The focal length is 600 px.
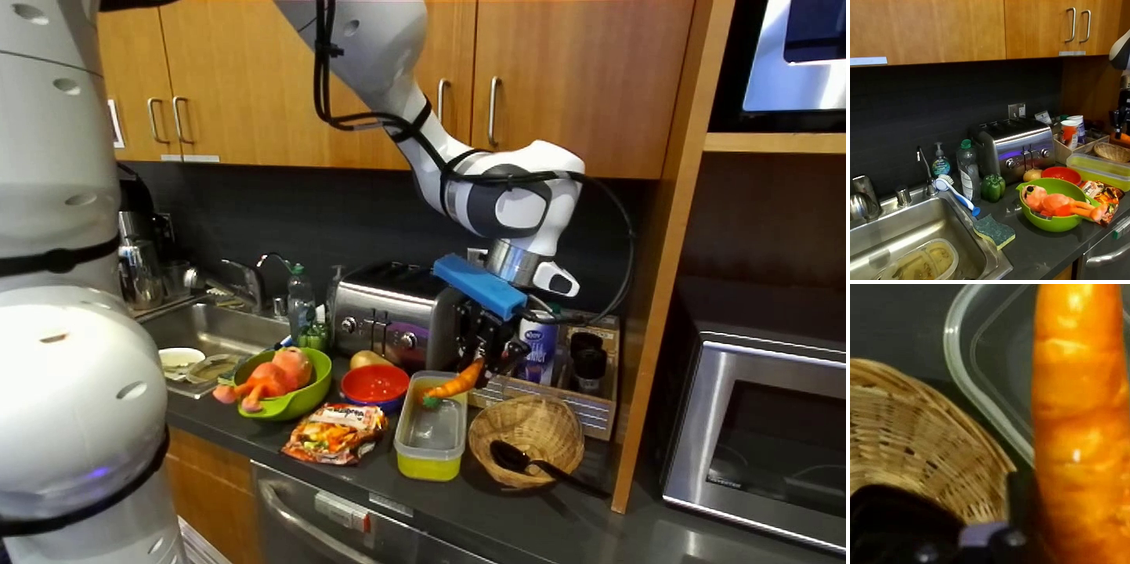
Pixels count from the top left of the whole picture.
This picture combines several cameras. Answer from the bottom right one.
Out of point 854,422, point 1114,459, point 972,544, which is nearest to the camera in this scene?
point 972,544

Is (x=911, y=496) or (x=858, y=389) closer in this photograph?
(x=858, y=389)

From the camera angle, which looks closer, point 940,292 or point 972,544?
point 972,544

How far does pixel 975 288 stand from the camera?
0.264 meters

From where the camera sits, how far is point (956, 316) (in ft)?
0.885

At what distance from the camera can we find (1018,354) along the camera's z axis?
32.7cm

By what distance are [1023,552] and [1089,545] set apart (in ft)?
0.121

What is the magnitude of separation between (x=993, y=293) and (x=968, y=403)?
6.0cm

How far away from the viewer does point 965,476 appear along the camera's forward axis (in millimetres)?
298

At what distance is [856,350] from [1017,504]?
0.613ft

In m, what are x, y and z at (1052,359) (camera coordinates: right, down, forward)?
(0.016, -0.016, 0.155)

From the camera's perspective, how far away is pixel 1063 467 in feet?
0.511

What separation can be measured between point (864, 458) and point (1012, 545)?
0.196 meters

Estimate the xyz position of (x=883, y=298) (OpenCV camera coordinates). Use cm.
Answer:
(-5.5, -6.4, 31.3)

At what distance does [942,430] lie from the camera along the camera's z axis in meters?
0.273

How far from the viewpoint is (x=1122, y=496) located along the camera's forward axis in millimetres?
155

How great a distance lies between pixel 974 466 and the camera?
285 millimetres
